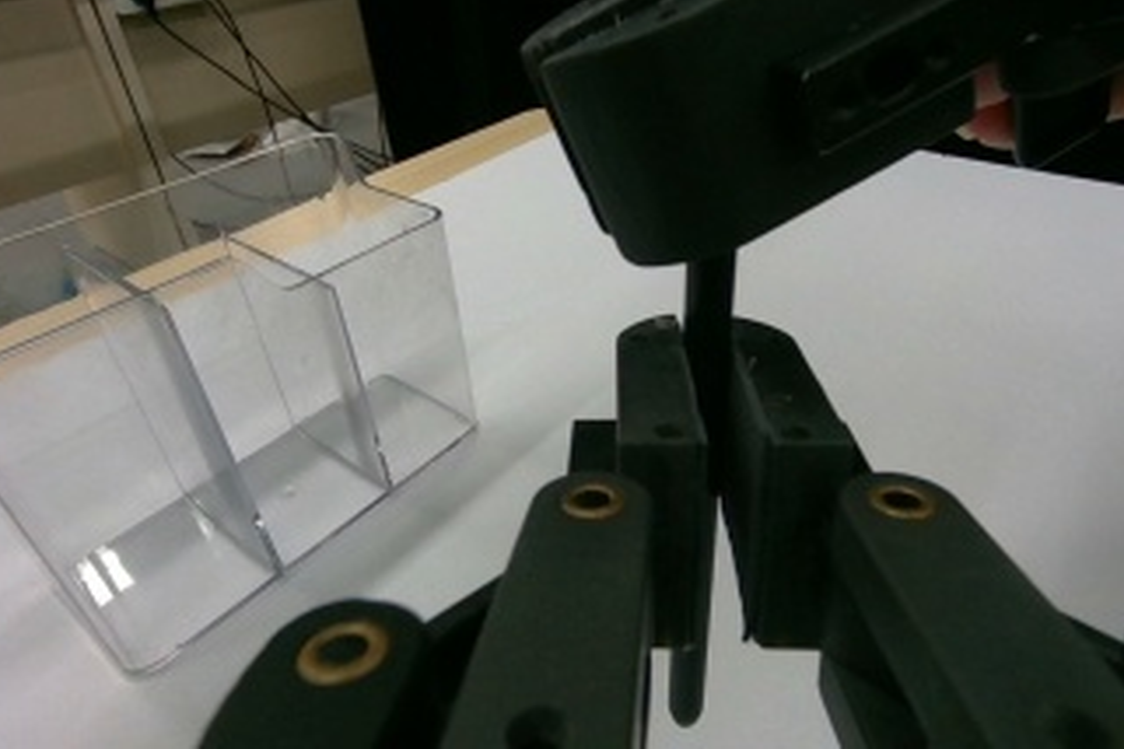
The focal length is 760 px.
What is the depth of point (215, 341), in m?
0.18
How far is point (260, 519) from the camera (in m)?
0.21
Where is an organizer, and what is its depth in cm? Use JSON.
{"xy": [180, 362], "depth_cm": 17.8}
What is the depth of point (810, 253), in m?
0.38
